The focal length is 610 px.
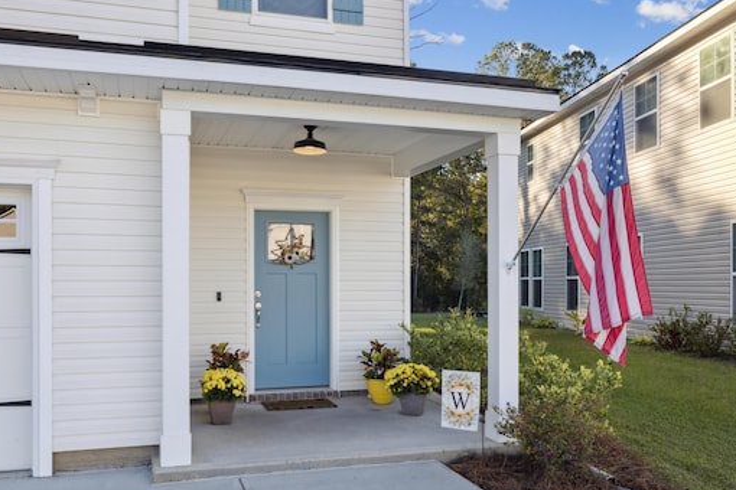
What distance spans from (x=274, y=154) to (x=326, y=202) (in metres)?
0.75

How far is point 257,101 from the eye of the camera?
442cm

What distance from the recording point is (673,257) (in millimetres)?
11655

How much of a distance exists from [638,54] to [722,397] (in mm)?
7330

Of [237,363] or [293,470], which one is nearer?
[293,470]

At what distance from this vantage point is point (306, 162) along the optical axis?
21.6 feet

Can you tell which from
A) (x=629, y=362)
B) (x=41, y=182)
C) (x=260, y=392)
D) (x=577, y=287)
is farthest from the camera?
(x=577, y=287)

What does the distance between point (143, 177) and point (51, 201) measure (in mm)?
663

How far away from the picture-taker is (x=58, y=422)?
4.25 m

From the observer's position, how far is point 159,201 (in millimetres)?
4537

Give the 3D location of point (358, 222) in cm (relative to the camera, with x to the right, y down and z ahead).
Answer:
(-11, -24, 671)

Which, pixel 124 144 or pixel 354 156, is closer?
pixel 124 144

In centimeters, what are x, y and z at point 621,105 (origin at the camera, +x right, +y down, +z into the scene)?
(173, -96, 435)

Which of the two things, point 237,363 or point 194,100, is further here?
point 237,363

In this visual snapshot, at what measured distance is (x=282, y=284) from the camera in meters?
6.58

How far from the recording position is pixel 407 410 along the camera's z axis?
5.75 metres

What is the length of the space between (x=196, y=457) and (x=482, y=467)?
6.83 ft

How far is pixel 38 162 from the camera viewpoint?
168 inches

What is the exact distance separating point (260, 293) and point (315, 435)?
195 centimetres

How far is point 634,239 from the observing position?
413 centimetres

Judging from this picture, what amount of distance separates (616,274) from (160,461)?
11.0 ft

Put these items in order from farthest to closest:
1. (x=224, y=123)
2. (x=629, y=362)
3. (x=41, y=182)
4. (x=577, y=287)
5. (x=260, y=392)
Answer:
(x=577, y=287) → (x=629, y=362) → (x=260, y=392) → (x=224, y=123) → (x=41, y=182)

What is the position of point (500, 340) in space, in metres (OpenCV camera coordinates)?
(1.06, 0.77, 4.99)
